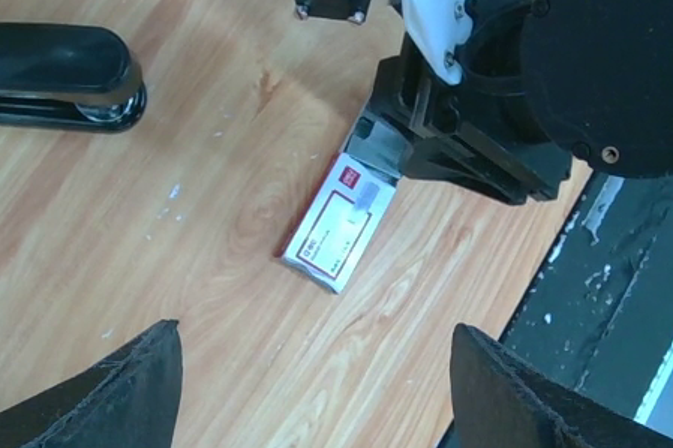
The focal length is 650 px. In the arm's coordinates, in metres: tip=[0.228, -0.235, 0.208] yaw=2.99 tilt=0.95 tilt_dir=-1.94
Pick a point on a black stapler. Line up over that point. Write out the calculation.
Black stapler: at (2, 74)
Spot straight below the gripper: (199, 302)
Offset right in the image ≈ -0.088 m
Offset up in the image ≈ 0.092 m
Image right, in the arm's axes = (cos(yaw), sin(yaw)) = (cos(2.99), sin(2.99)) = (-0.989, 0.151)
Image up, in the arm's axes = (-sin(yaw), cos(yaw)) = (-0.151, -0.989)
Move = offset right * image right + offset up * image up = -0.088 * (-0.989, 0.151) + 0.092 * (-0.151, -0.989) = (0.073, -0.104) m
New position = tip + move = (0.228, -0.235) + (0.073, -0.104) = (0.301, -0.339) m
Distance to move = sqrt(0.073^2 + (-0.104)^2) = 0.127 m
Already lined up (within 0.02 m)? 0.127 >= 0.02, so no
